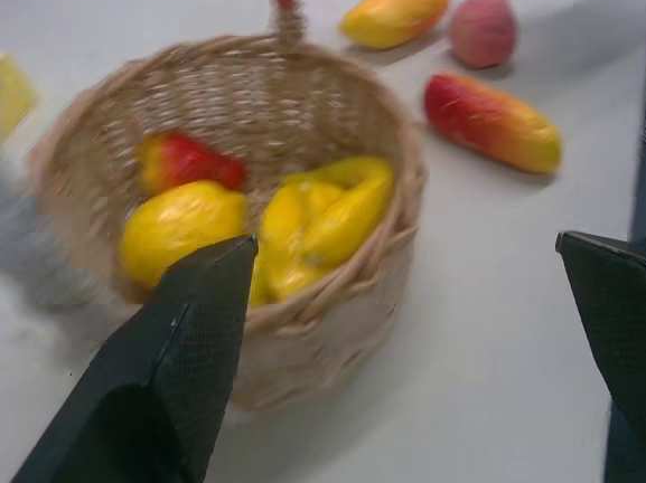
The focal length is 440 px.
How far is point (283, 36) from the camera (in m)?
0.243
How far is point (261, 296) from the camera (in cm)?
21.8
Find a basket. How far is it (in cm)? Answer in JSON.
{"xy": [272, 100], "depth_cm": 28.5}
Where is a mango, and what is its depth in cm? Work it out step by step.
Pixel: (468, 111)
Edges: (425, 91), (560, 153)
Size in the image = sqrt((560 - 425)**2 + (153 - 91)**2) = 149 px
Physical size ~ 11.1 cm
Depth = focal length * physical size / size in the image = 440 * 11.1 / 149 = 32.8 cm
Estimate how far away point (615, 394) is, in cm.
8.0
